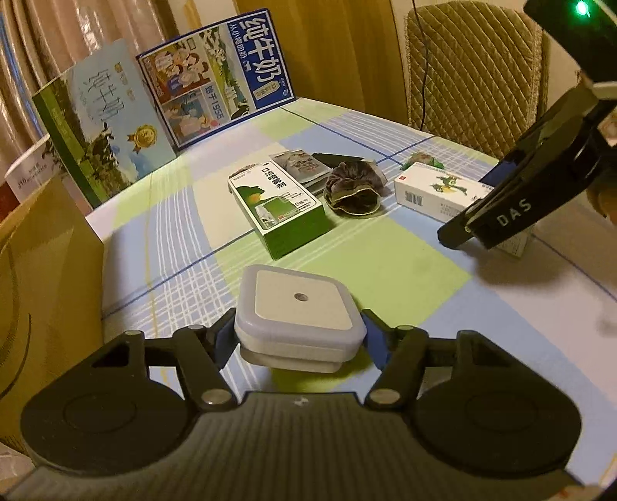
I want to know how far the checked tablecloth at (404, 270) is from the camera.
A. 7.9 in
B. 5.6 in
A. 7.9 in

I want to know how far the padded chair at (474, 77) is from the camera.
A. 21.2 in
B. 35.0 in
A. 21.2 in

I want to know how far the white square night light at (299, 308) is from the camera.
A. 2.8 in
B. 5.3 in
B. 5.3 in

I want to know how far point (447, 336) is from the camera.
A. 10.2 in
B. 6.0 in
B. 6.0 in

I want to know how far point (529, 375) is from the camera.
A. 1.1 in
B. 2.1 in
B. 2.1 in

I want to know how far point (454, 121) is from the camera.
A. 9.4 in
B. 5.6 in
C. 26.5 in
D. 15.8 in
C. 26.5 in

